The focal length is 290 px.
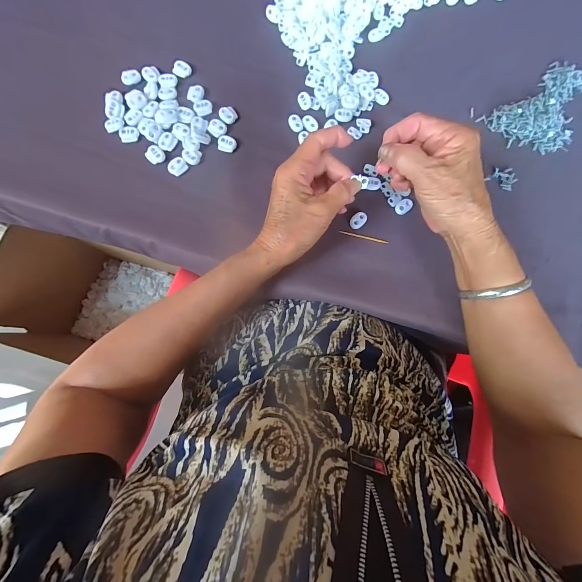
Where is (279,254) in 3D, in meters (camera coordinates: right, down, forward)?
(-0.011, -0.034, 0.266)

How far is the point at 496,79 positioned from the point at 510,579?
1.741ft

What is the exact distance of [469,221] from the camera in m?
0.26

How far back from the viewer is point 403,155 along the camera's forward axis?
249 millimetres

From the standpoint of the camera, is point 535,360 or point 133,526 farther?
point 535,360

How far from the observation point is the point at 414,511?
0.552 ft

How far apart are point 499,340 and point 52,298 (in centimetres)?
86.1

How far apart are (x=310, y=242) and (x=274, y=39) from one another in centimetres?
30.9

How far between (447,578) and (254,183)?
0.37 meters

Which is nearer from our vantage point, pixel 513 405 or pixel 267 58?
pixel 513 405

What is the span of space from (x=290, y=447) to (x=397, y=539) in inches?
2.81

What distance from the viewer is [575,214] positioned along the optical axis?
0.37 meters

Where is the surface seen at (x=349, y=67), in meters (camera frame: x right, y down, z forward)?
(0.076, -0.289, 0.372)

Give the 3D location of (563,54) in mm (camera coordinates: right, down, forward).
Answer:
(380, -329, 401)

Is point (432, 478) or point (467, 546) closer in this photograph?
point (467, 546)

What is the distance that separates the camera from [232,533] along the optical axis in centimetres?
13.7

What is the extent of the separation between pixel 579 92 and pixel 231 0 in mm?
487

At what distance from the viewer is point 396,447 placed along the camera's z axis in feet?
0.69

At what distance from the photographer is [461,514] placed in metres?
0.17

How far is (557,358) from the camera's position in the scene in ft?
0.83

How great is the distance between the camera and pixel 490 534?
0.17 m

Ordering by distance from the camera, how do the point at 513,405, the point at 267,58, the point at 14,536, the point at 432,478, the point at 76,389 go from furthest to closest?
the point at 267,58, the point at 513,405, the point at 76,389, the point at 432,478, the point at 14,536

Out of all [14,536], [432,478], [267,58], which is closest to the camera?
[14,536]
